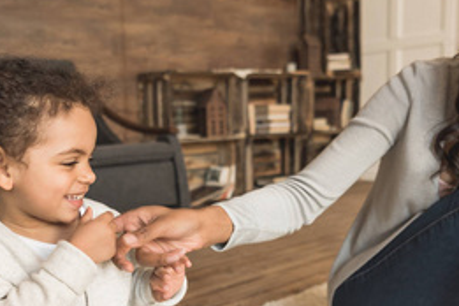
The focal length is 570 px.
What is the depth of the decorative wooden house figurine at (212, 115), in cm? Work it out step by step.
Edge pixels: (210, 88), (213, 137)
True span ≈ 32.0 cm
Apparent span = √((213 − 210)² + (137 − 88)²) = 49 px
Distance = focal length × true span / apparent span = 570 × 32.0 / 49 = 372.2 cm
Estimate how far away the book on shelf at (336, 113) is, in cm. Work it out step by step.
Edge pixels: (314, 112), (354, 112)
True span ≈ 31.2 cm
Apparent span = 354 − 314 = 40 px
Distance = focal length × true span / apparent span = 570 × 31.2 / 40 = 444.6 cm
